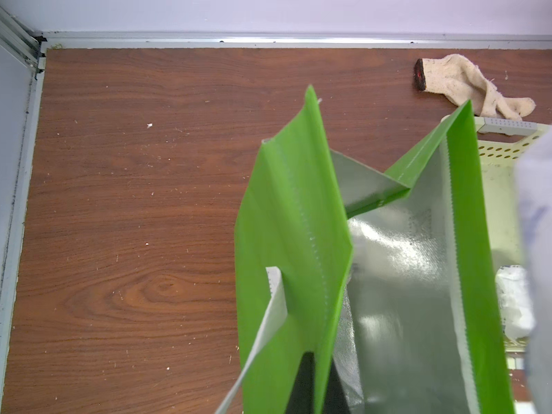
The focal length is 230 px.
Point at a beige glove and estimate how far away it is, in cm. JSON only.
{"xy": [451, 76], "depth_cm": 42.7}
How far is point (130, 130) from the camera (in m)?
0.36
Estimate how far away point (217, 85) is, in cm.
39.5
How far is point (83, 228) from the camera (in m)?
0.32
